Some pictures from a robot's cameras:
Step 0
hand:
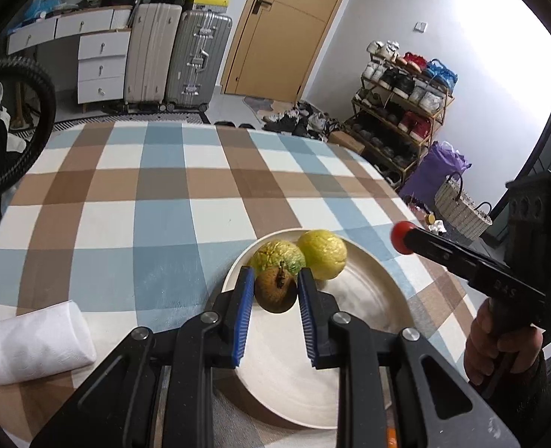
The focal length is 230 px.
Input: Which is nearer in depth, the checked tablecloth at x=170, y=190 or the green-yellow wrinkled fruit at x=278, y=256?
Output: The green-yellow wrinkled fruit is nearer.
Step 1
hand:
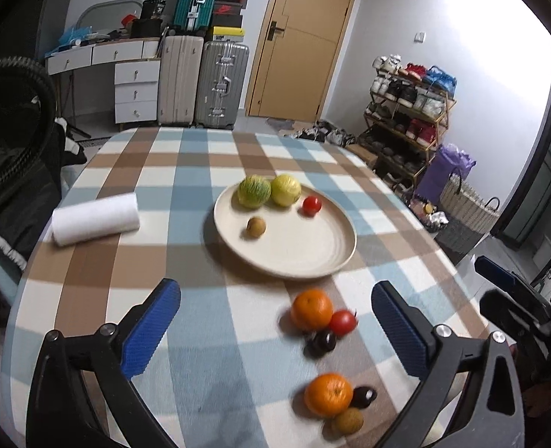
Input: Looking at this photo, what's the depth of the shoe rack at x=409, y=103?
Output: Close to 1305 mm.
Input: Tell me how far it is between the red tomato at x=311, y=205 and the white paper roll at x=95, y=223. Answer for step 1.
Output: It comes to 306 mm.
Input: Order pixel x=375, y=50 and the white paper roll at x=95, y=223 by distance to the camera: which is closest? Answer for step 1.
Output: The white paper roll at x=95, y=223, by the look of it.
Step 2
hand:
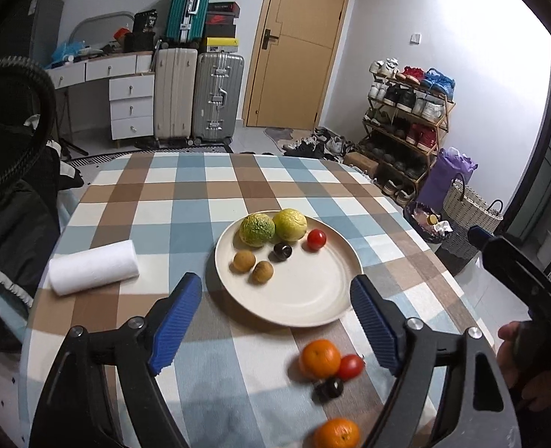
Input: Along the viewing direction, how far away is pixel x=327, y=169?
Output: Close to 618 mm.
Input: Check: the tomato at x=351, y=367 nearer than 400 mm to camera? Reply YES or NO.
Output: YES.
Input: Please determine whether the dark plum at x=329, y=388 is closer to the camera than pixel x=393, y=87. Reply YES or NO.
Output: YES.
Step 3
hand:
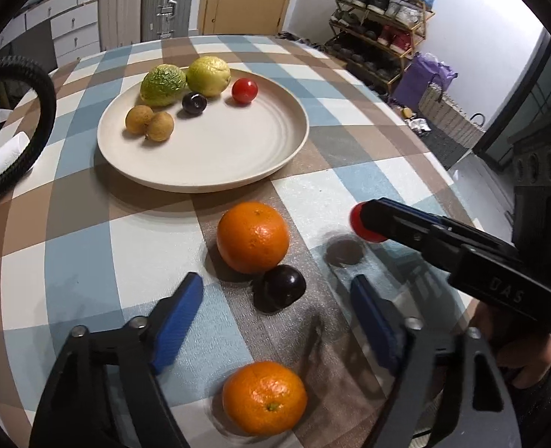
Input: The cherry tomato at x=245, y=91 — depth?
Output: Its depth is about 213 mm.
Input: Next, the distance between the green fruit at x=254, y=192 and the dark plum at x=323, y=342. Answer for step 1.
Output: Estimated: 213 mm.
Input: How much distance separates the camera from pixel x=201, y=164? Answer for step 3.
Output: Maybe 175 mm.
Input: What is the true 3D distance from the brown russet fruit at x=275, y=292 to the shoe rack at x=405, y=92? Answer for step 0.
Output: Straight line: 1677 mm.
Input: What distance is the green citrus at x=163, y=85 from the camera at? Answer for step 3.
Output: Approximately 176 mm.
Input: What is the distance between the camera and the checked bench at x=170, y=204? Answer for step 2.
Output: Looks like 372 mm.
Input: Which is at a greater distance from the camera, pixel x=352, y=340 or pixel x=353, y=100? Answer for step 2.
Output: I think pixel x=353, y=100.
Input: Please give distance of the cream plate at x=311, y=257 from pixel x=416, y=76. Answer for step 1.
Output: I get 1696 mm.
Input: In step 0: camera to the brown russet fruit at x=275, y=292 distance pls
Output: I'd say 122 mm.
